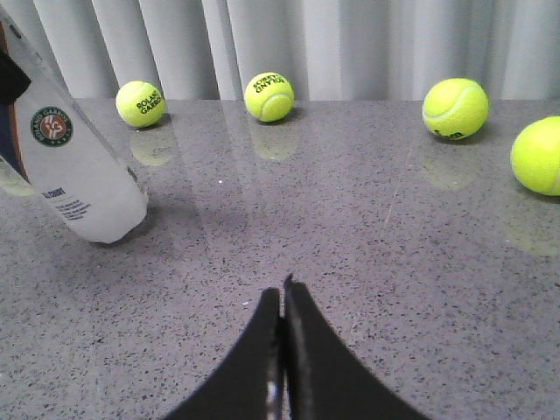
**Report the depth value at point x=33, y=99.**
0.305 m.

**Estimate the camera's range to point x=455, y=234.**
0.354 m.

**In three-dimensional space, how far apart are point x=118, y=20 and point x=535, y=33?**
0.626 m.

